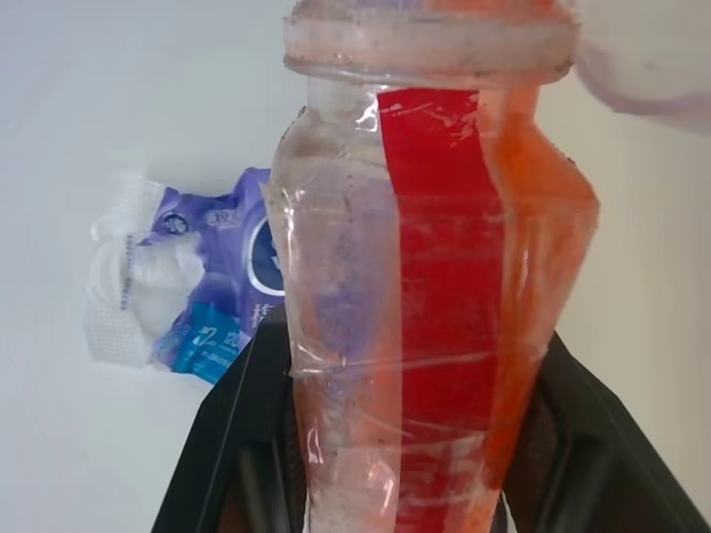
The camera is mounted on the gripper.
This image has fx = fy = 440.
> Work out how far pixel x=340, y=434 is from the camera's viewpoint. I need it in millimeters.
66 millimeters.
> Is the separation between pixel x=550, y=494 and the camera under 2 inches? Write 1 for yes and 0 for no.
0
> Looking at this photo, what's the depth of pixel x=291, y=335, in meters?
0.064 meters.
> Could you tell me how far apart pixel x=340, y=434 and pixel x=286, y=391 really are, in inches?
0.4 inches.
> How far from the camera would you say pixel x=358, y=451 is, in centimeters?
6.6 centimeters.
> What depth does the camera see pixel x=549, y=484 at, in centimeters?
6.1 centimeters.
